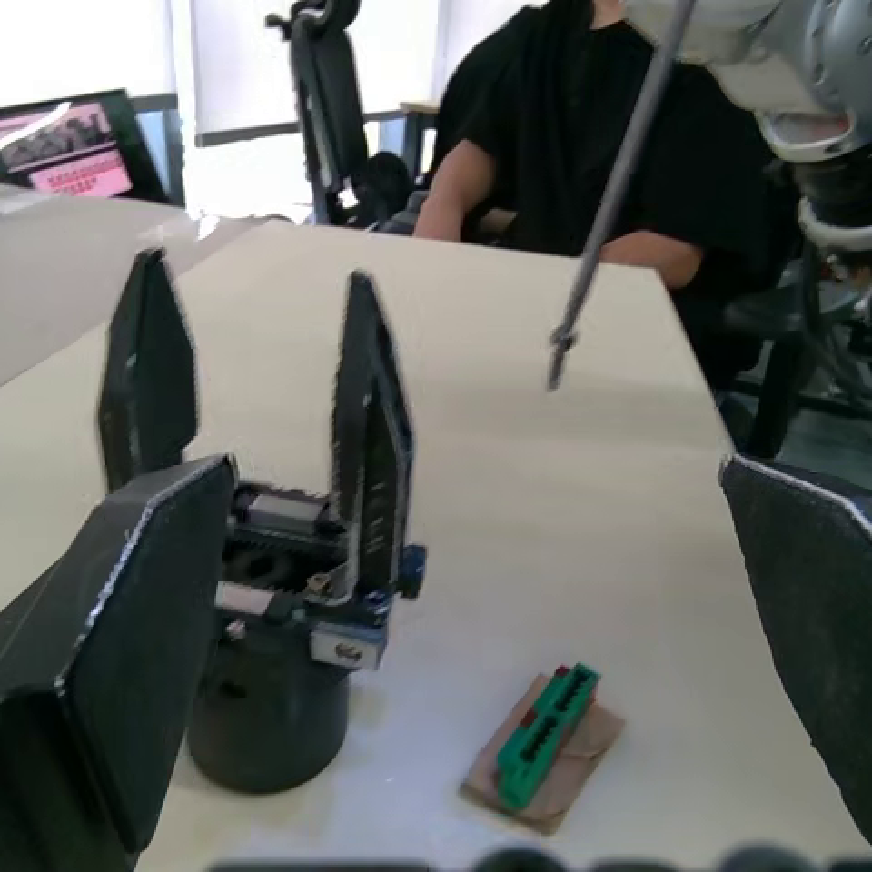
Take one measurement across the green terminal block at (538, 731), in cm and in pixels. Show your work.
Physical size ≈ 1.3 cm
Opposite edges: (522, 721), (562, 746)
Size in the image = sqrt((562 - 522)^2 + (746 - 721)^2) = 47 px
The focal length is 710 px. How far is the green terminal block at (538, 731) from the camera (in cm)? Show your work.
Depth = focal length * physical size / size in the image = 710 * 1.3 / 47 = 19.6 cm
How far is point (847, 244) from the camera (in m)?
0.300
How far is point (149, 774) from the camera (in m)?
0.070
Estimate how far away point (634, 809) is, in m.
0.194
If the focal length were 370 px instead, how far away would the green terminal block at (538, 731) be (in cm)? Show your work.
Depth = focal length * physical size / size in the image = 370 * 1.3 / 47 = 10.2 cm
